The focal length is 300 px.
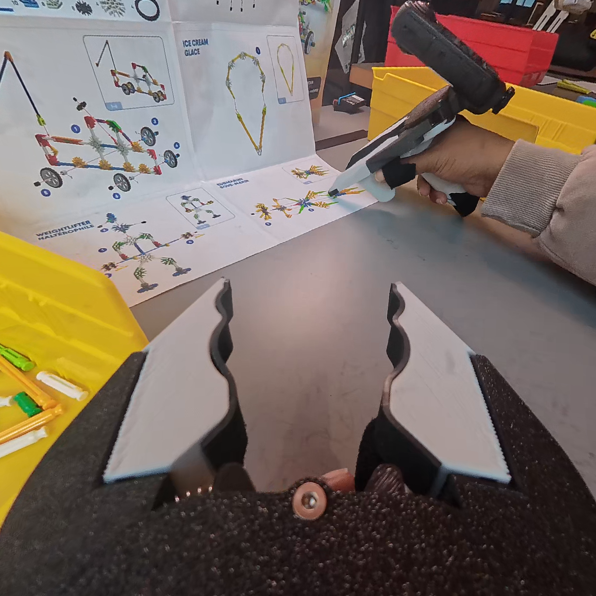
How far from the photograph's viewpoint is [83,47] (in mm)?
261

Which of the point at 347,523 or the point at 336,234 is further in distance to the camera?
the point at 336,234

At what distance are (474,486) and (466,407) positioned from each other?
0.066ft

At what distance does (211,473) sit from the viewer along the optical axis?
0.067m

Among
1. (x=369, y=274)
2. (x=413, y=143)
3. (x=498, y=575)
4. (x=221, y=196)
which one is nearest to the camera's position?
(x=498, y=575)

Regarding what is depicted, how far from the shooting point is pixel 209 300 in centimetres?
11.8

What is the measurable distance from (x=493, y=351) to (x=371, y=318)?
100 millimetres

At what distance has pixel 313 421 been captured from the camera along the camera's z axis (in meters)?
0.181

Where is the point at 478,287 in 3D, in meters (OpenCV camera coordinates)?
(0.179, -0.010, 0.284)

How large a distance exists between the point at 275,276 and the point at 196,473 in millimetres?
220

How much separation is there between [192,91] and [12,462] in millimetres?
345

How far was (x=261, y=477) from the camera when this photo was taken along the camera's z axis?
0.519 ft

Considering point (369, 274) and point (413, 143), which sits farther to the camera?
point (413, 143)

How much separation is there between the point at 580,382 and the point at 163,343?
0.948ft

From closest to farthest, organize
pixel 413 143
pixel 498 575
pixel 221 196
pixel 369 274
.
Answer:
pixel 498 575
pixel 369 274
pixel 413 143
pixel 221 196

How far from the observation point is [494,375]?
0.260ft

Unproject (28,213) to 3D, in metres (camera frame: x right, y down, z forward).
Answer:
(-0.243, -0.076, 0.289)

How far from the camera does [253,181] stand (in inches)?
15.73

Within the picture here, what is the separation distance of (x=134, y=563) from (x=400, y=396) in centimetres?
6.1

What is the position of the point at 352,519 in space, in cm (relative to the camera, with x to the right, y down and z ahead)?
(0.9, 3.7, 4.7)

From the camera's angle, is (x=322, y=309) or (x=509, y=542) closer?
(x=509, y=542)

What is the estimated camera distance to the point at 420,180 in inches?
14.71

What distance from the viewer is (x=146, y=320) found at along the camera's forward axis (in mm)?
230
